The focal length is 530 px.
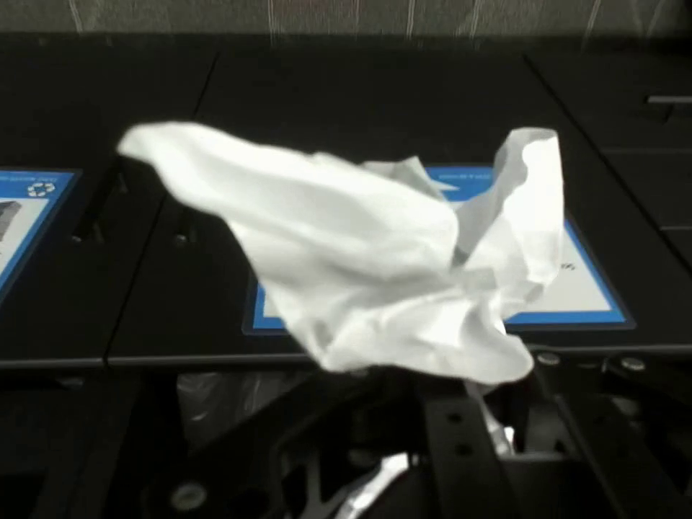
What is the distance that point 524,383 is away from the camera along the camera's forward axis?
0.130 metres

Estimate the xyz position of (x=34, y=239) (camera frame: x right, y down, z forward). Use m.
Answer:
(-0.263, -0.017, 0.451)

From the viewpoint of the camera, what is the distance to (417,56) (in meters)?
0.778

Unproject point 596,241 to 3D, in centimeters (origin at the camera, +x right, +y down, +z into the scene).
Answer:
(22.2, -1.6, 46.5)

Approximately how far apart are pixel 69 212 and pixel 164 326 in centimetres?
17.8

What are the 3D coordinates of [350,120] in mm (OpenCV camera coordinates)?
(6, -164, 626)

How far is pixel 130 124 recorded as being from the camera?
0.608 meters

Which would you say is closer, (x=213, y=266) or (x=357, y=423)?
(x=357, y=423)

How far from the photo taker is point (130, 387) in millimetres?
370

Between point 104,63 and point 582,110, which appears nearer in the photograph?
point 582,110

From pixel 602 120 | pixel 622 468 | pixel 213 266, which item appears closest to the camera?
pixel 622 468

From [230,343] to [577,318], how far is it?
10.16 inches

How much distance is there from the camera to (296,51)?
783 millimetres

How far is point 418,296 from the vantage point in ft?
0.415

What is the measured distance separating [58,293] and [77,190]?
0.140 m

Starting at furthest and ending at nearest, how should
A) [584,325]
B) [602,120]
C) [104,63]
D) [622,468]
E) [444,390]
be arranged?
1. [104,63]
2. [602,120]
3. [584,325]
4. [444,390]
5. [622,468]

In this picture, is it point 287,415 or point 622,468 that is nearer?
point 622,468

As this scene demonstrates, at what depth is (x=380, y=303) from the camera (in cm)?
12.7

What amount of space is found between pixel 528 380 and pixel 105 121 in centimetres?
61.1

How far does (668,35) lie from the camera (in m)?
0.875

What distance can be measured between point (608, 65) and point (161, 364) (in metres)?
0.746

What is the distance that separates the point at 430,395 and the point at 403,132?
53.1cm

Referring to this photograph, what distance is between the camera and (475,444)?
89mm
